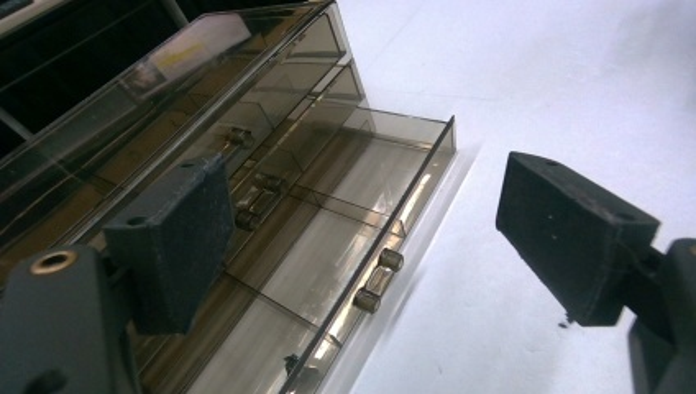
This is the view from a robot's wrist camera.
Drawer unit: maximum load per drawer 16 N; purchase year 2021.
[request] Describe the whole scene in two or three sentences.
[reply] A smoky, see-through plastic drawer unit sits on a pale surface, with its lowest drawer pulled open. The drawer is split into compartments and has a small knobbed handle on its front. Two dark gripper fingers reach in from the left and right.
[request] Report the depth value at the surface at x=36, y=77. Answer in m.
[reply] approx. 1.103 meters
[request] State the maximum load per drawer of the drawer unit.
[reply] 16 N
[request] Let me know the depth of the small two-post handle located at x=378, y=279. Answer in m.
[reply] approx. 0.179 meters
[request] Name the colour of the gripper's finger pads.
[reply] The finger pads are black or very dark grey.
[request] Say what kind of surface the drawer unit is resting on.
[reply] It is resting on a plain white or pale surface.
